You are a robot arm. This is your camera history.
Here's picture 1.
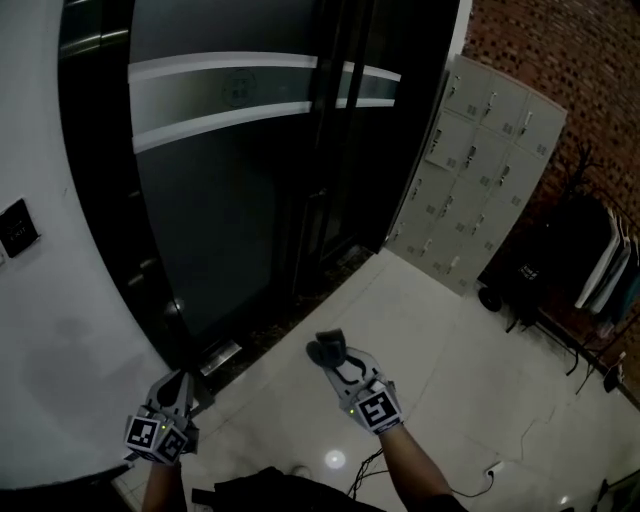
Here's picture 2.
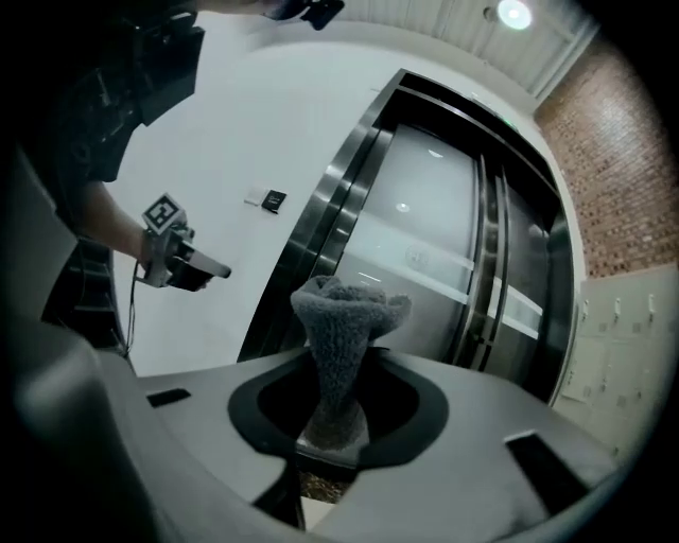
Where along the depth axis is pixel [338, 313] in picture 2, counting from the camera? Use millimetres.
Around 81 millimeters.

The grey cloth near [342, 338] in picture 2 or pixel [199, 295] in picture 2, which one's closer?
I'd say the grey cloth near [342, 338] in picture 2.

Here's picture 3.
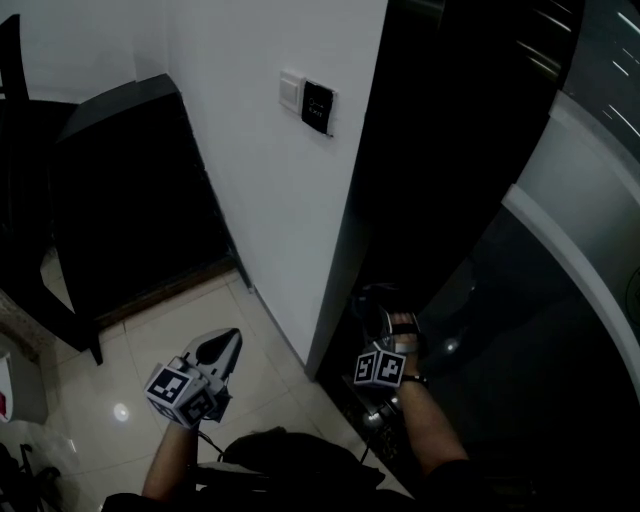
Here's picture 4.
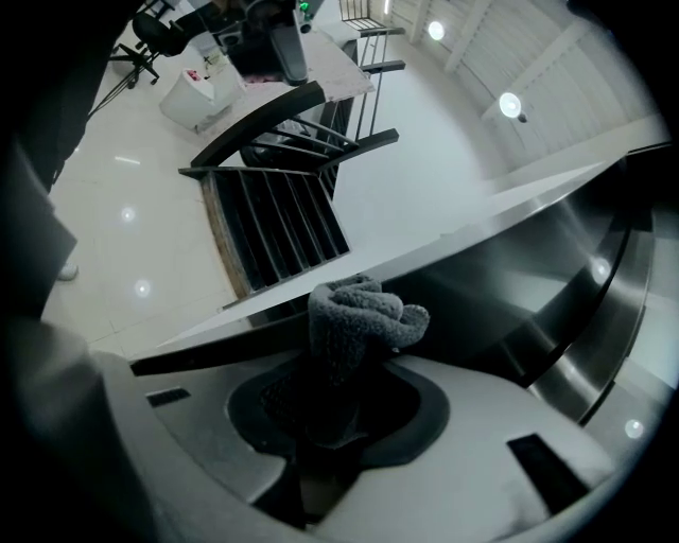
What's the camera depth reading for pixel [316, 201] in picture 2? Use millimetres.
Estimated at 557 millimeters.

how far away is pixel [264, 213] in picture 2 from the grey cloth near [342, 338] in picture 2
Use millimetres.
~639 millimeters

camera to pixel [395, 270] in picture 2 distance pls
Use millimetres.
Pixel [395, 270] in picture 2 sits about 720 millimeters away.

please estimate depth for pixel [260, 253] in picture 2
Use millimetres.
The depth is 556 millimeters.

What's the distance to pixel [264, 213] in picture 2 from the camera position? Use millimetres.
587 millimeters.

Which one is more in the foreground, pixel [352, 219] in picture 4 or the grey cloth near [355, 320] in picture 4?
The grey cloth near [355, 320] in picture 4, it seems.

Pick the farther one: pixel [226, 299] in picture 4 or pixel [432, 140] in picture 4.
That's pixel [432, 140] in picture 4.

